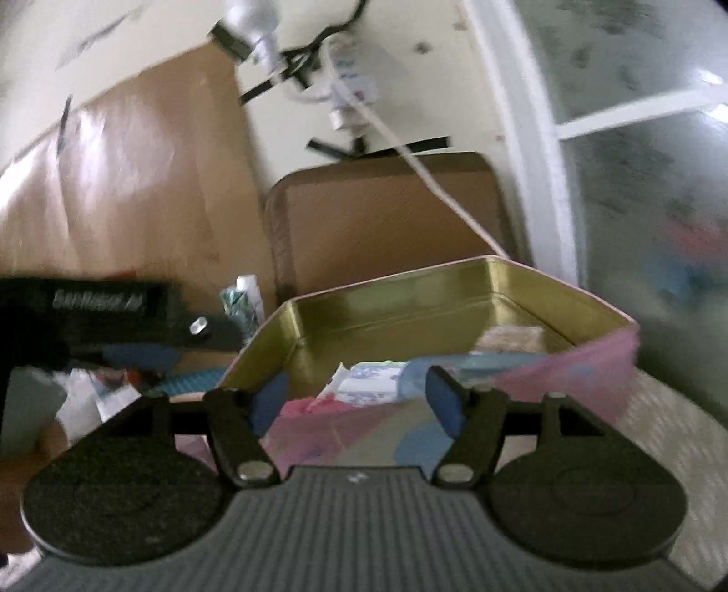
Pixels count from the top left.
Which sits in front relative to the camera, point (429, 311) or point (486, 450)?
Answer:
point (486, 450)
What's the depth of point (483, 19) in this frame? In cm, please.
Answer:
39.6 centimeters
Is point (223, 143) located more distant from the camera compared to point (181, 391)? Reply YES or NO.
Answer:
YES
